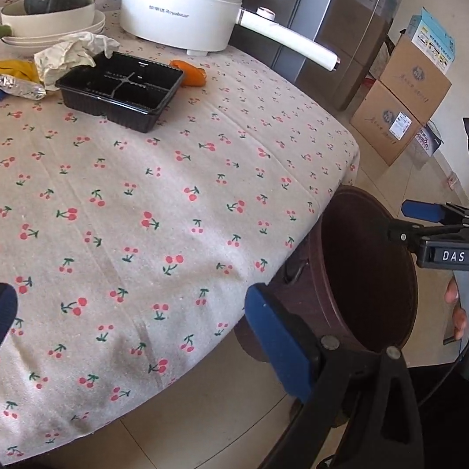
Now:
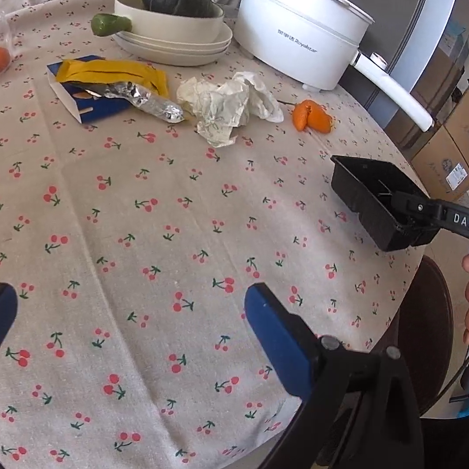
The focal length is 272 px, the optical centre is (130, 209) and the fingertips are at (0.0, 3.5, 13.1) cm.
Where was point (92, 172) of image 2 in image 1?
out of view
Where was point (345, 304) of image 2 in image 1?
[213, 223]
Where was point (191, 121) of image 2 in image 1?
[57, 96]
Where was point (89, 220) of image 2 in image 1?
out of view
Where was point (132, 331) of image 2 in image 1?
out of view
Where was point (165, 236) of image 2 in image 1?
[18, 182]
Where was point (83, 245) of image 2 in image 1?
out of view
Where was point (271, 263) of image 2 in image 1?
[118, 192]
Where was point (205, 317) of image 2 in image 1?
[49, 242]
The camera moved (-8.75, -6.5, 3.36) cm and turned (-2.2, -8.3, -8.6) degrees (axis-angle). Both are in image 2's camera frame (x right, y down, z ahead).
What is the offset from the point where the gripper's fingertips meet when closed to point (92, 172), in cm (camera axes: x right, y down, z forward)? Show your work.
In image 1: out of view, so can't triangulate
Depth by eye ≈ 22.8 cm
Right of the camera = (x − centre x) × depth / focal length = (92 − 130) × 22.8 / 272 = -3.2 cm
Down from the camera = (y − centre y) × depth / focal length = (172 − 209) × 22.8 / 272 = -3.1 cm
From the fingertips = (right, down, depth) − fingertips = (-3.2, -3.1, 22.8) − (0.0, 3.5, 13.1) = (-3.2, -6.6, 9.7) cm
Between the fingers? no
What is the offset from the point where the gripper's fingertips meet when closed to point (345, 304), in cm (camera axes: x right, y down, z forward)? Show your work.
In image 1: (213, 223)
Lens distortion: too large to triangulate
Depth by eye ≈ 16.6 cm
Right of the camera ≈ 18.4 cm
Down from the camera ≈ 8.0 cm
From the fingertips = (right, down, depth) − fingertips = (18.4, 8.0, 16.6) − (0.0, 3.5, 13.1) = (18.4, 4.5, 3.5) cm
Between the fingers? no
